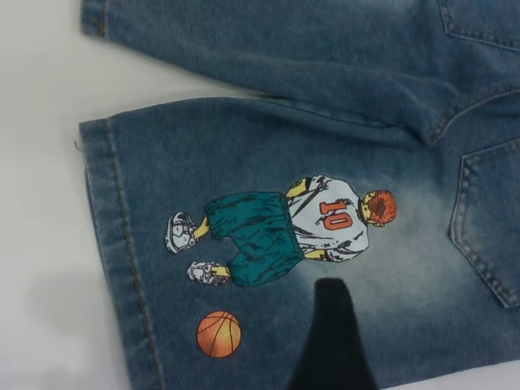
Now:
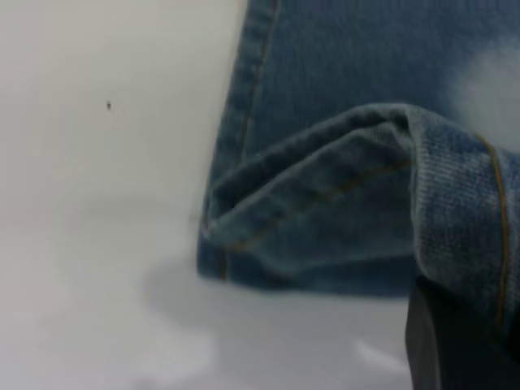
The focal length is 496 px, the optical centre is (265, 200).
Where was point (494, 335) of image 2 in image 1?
on the gripper
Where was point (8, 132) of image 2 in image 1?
out of view
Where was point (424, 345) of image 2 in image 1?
on the gripper
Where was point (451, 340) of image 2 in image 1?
on the gripper
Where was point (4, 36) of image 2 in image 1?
out of view
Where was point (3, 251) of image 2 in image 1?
out of view
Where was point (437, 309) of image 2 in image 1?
on the gripper
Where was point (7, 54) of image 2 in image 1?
out of view
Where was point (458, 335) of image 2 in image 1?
on the gripper
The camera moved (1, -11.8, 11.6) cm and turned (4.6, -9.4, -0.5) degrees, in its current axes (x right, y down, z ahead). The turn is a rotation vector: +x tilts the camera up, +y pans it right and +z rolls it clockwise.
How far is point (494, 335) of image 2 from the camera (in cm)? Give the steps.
In image 1: it moves with the camera, so can't triangulate
Depth by eye ≈ 9.8 cm
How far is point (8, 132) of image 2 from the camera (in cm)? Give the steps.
In image 1: out of view, so can't triangulate
Depth by eye ≈ 22.2 cm
